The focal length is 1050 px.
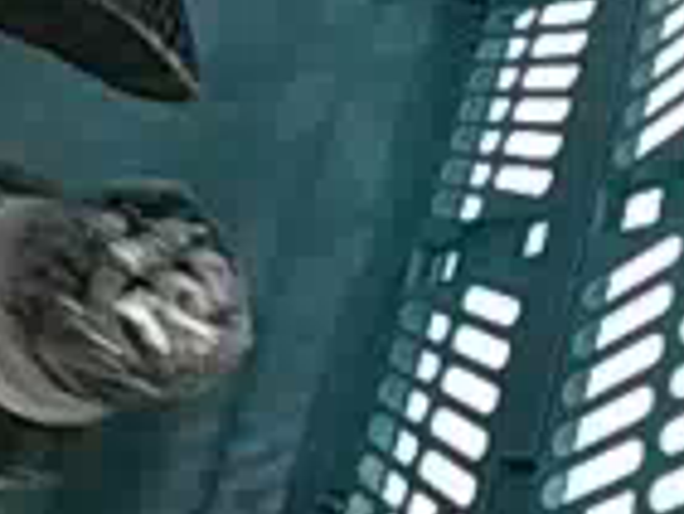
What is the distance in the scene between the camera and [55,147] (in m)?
0.346

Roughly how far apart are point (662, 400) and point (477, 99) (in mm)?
184

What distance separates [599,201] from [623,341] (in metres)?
0.049

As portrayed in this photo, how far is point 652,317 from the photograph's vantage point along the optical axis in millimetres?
250

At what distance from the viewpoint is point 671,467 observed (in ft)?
0.727

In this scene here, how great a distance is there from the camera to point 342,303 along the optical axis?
0.382 m

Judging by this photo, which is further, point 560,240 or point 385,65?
point 385,65

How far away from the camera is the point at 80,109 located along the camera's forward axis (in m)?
0.351

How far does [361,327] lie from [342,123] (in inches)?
2.91

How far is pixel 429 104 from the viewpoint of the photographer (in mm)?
410

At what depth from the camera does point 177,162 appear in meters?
0.363

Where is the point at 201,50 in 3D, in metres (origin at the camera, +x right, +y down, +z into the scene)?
(-0.043, -0.067, 0.371)

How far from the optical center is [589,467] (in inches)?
9.70

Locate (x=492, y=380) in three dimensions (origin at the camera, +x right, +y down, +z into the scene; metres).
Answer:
(0.043, 0.036, 0.300)

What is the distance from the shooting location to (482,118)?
38.1cm

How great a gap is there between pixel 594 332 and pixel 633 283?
0.017 m

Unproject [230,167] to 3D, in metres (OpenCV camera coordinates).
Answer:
(-0.034, -0.029, 0.371)

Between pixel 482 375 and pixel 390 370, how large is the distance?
61 mm

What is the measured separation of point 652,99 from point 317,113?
0.455 feet

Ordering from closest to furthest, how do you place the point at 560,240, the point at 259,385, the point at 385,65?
the point at 560,240 → the point at 259,385 → the point at 385,65

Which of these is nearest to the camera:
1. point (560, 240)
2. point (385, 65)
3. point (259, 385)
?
point (560, 240)
